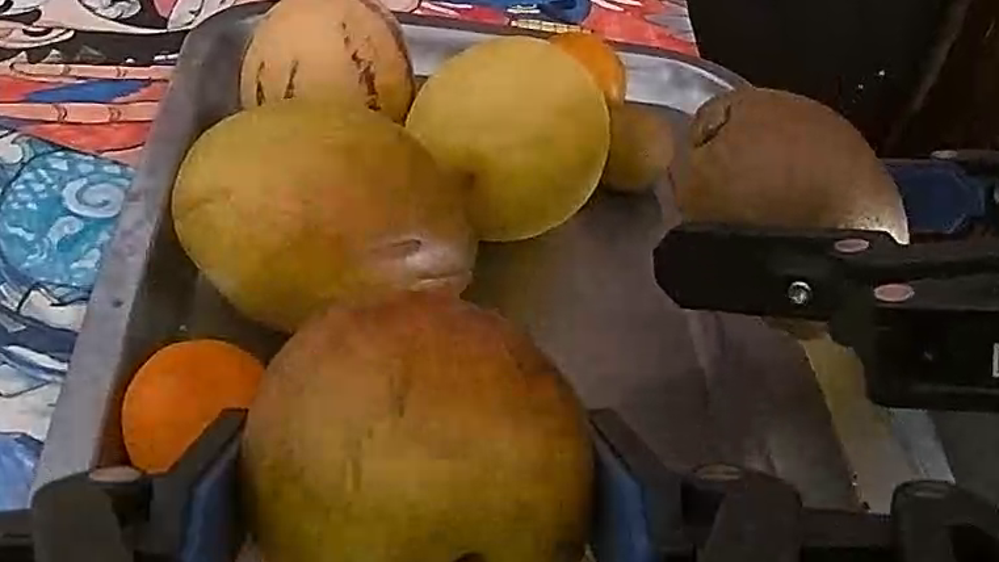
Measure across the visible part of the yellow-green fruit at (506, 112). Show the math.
Physical size ≈ 5.0 cm
Edges: (465, 52), (574, 212)
Size in pixels = √((574 - 465)² + (212 - 52)²) = 194 px
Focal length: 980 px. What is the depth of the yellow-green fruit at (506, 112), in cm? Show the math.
Depth = focal length × physical size / size in pixels = 980 × 5.0 / 194 = 25.3 cm
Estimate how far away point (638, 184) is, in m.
0.296
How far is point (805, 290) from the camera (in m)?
0.169
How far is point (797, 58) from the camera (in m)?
1.027
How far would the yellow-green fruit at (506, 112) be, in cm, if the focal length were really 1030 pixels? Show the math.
Depth = focal length × physical size / size in pixels = 1030 × 5.0 / 194 = 26.5 cm
